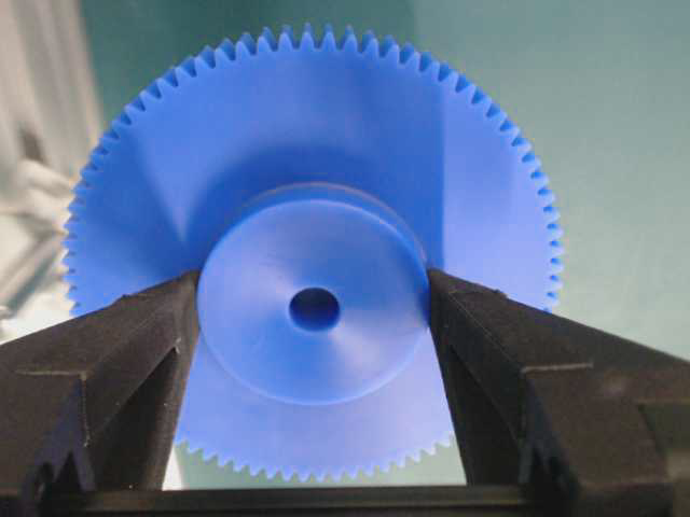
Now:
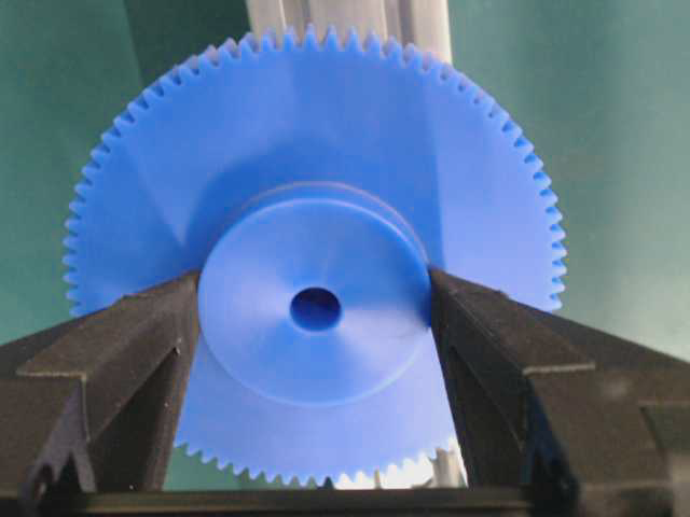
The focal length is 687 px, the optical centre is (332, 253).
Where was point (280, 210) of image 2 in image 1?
moved
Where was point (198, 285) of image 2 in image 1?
moved
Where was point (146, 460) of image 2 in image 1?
on the gripper
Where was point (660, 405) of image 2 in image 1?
on the gripper
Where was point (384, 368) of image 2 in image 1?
moved
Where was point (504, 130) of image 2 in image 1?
moved
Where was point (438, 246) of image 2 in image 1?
moved
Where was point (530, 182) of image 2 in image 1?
moved
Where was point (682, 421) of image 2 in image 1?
on the gripper
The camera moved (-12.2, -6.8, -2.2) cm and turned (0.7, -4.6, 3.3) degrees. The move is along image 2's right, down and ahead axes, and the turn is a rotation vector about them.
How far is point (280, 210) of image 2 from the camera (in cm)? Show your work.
Match in image 1: it moved, so can't triangulate
Depth by eye ≈ 15.1 cm
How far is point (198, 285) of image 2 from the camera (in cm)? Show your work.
Match in image 1: it moved, so can't triangulate
Depth by eye ≈ 15.8 cm
